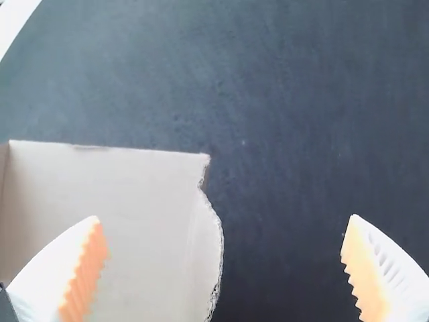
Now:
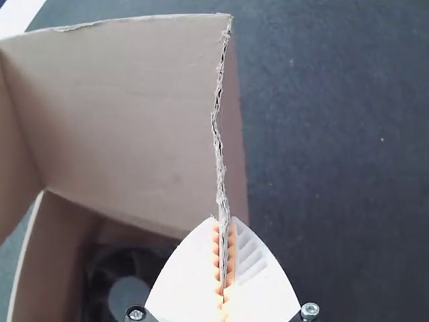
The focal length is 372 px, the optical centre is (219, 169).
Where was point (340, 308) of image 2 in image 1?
out of view
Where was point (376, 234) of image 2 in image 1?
out of view
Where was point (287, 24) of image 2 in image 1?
[241, 92]
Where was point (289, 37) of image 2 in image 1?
[243, 108]
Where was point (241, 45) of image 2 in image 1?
[190, 120]
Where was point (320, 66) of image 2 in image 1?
[276, 144]
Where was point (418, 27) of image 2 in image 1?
[392, 82]
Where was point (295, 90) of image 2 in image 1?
[247, 176]
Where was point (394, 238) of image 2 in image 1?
out of view
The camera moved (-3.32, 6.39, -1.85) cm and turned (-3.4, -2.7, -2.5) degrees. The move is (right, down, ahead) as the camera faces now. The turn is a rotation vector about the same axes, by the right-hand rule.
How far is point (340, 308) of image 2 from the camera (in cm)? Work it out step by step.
Match in image 1: out of view, so can't triangulate
Estimated depth ~ 25.2 cm
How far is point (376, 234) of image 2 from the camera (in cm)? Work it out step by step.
Match in image 1: out of view, so can't triangulate
Estimated depth ~ 26.7 cm
